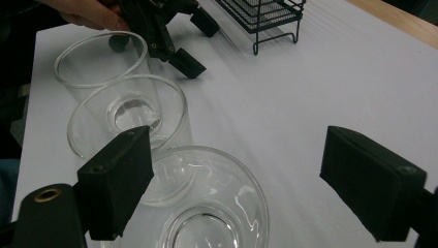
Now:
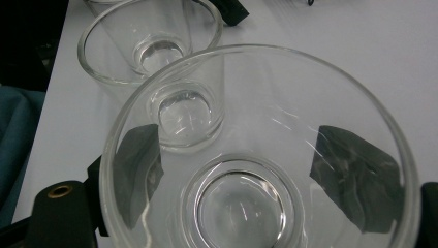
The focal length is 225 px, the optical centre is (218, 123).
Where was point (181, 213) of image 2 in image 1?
out of view
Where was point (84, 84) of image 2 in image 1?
[59, 147]
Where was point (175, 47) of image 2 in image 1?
[144, 104]
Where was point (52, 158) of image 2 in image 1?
hidden
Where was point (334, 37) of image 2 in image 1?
[277, 82]
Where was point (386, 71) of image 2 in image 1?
[320, 108]
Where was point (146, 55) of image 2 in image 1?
[118, 114]
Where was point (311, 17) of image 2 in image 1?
[257, 65]
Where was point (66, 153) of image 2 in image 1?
hidden
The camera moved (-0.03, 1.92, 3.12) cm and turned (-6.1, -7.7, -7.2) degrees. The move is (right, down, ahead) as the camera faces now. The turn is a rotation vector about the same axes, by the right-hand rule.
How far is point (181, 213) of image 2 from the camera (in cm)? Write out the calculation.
In image 1: out of view, so can't triangulate
Depth ~ 10.6 cm
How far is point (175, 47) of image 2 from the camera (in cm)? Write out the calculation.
In image 1: (144, 104)
Lens distortion: small
With the camera's turn undone = (144, 104) rotated by (6.1, 7.7, 7.2) degrees = (180, 73)
Parallax in y = 73 - 47 = 26 px
Pixels from centre = 73 - 123 = -50 px
Depth = (focal length * move down - pixels from centre * move ahead) / parallax = (225 * 1.92 - (-50) * 3.12) / 26 = (432 - (-156)) / 26 = 588 / 26 = 22.6 cm
